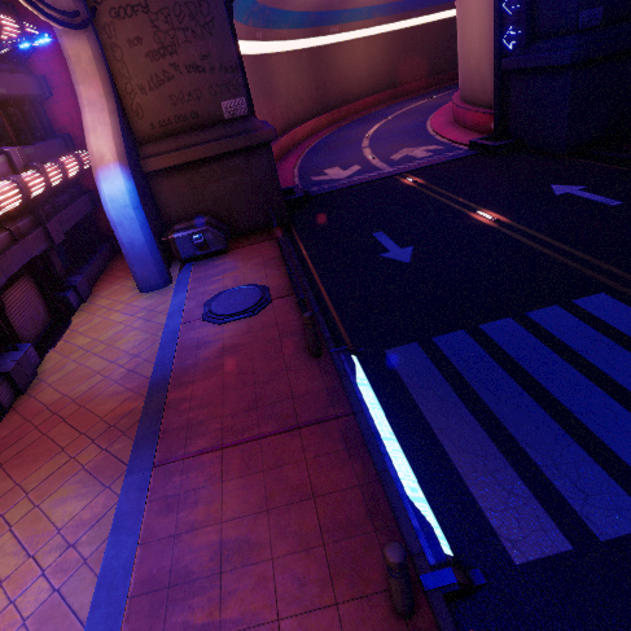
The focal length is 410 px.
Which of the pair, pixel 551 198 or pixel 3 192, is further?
pixel 551 198

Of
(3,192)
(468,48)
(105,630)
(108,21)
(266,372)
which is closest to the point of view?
(105,630)

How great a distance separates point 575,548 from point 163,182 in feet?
51.7

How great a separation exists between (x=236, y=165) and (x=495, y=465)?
13610 mm

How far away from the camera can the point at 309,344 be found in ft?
31.7

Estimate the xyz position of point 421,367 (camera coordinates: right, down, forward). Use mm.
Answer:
(2085, 998, 8642)

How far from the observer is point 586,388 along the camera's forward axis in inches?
296

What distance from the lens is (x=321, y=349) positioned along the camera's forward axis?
942 centimetres

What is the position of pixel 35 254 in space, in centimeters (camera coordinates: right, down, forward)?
(-865, -189, 1198)

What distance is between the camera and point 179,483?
697cm

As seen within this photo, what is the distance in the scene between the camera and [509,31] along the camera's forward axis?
19583 mm

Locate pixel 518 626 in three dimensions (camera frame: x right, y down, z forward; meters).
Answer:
(2.14, 3.29, 4.94)

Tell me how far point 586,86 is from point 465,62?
39.0ft

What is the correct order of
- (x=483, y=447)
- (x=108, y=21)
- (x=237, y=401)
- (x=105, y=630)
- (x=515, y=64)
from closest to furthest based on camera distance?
(x=105, y=630), (x=483, y=447), (x=237, y=401), (x=108, y=21), (x=515, y=64)

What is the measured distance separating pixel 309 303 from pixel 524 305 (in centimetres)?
509

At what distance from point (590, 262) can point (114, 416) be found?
11.8 meters

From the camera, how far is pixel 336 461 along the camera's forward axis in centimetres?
684

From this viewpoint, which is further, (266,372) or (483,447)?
(266,372)

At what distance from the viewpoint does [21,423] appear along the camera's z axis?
9068mm

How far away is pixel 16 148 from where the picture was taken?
467 inches

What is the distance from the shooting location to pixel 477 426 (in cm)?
720

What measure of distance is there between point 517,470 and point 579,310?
4.56 m

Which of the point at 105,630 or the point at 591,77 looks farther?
the point at 591,77
